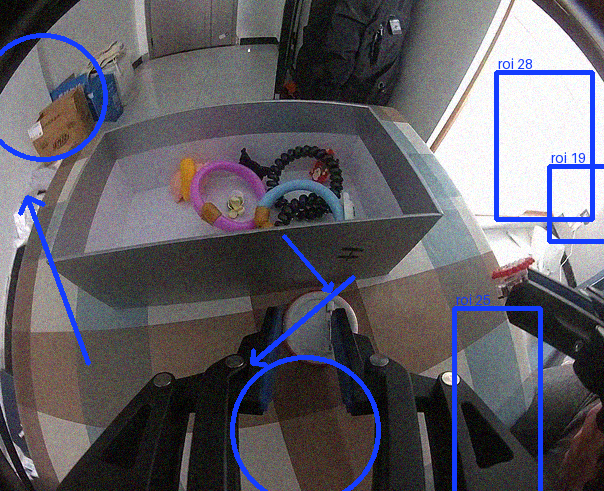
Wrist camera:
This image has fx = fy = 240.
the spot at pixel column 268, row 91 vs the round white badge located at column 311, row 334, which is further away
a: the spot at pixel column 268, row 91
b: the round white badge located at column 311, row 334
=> a: the spot at pixel column 268, row 91
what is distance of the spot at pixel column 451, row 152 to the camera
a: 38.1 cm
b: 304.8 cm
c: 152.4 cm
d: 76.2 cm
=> a: 38.1 cm
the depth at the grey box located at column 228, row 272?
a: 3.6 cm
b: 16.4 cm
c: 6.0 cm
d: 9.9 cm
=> d: 9.9 cm
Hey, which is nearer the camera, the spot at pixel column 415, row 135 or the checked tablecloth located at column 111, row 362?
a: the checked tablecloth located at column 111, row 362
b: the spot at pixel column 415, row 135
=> a: the checked tablecloth located at column 111, row 362
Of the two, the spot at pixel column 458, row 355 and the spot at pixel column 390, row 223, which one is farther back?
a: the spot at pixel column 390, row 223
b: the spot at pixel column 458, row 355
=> b: the spot at pixel column 458, row 355
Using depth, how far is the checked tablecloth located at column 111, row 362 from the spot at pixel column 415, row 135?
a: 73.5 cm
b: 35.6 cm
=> b: 35.6 cm
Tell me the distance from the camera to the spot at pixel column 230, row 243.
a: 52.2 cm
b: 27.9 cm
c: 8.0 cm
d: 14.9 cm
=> c: 8.0 cm
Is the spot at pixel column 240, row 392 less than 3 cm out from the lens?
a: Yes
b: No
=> b: No
